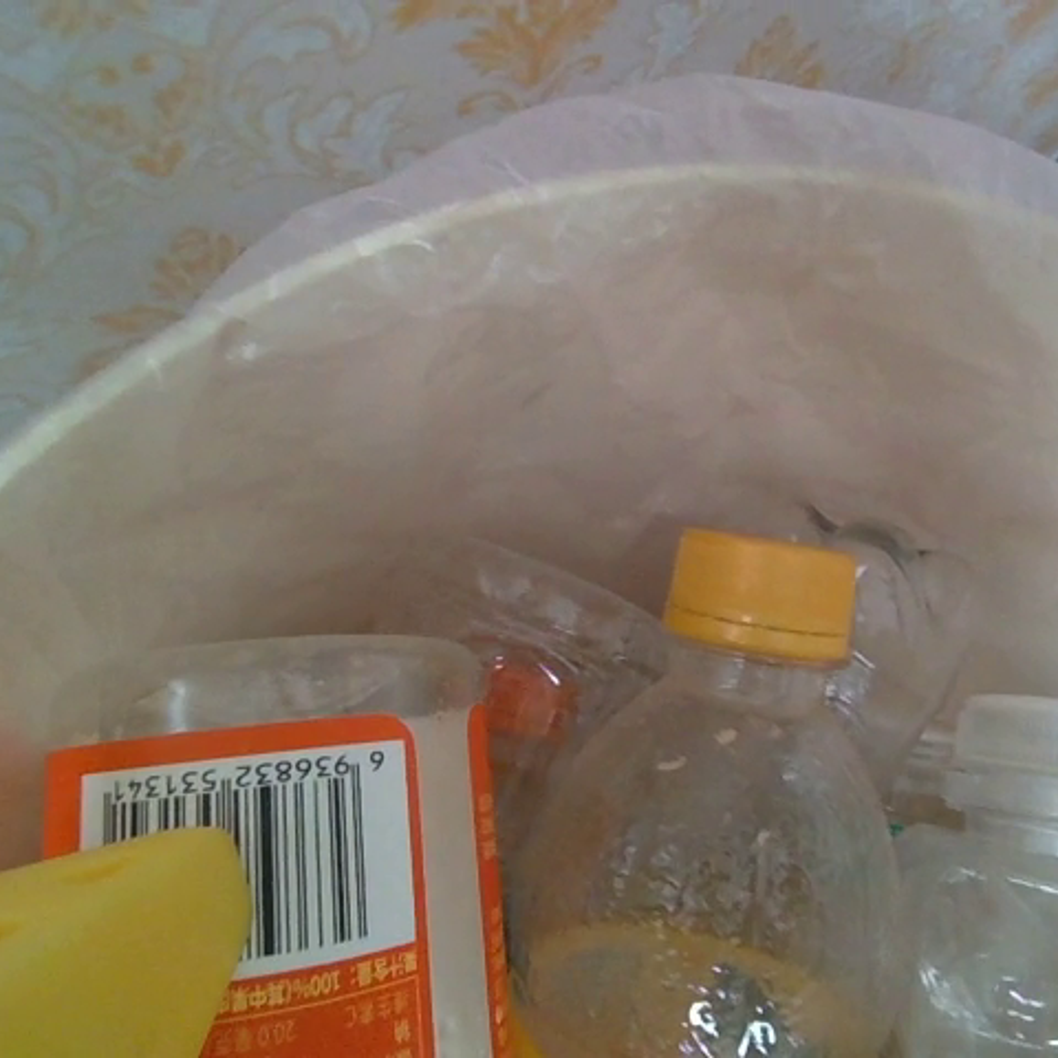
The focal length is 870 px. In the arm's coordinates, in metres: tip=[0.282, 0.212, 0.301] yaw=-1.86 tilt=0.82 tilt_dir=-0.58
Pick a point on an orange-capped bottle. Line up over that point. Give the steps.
Orange-capped bottle: pixel (717, 862)
Where the gripper would land: (586, 843)
Gap right in the image ≈ 0.018 m
Gap up in the image ≈ -0.003 m
Image right, in the arm's axes = (cos(yaw), sin(yaw)) = (cos(-1.86), sin(-1.86)) = (-0.285, -0.958)
Image up, in the arm's axes = (-sin(yaw), cos(yaw)) = (0.958, -0.285)
Move = gap right * image right + gap up * image up = 0.018 * (-0.285, -0.958) + (-0.003) * (0.958, -0.285) = (-0.008, -0.016) m
Target = tip + move = (0.282, 0.212) + (-0.008, -0.016) = (0.274, 0.196) m
Distance to move = sqrt((-0.008)^2 + (-0.016)^2) = 0.018 m
Lined up before moving (within 0.02 m)? 0.018 < 0.02, so yes
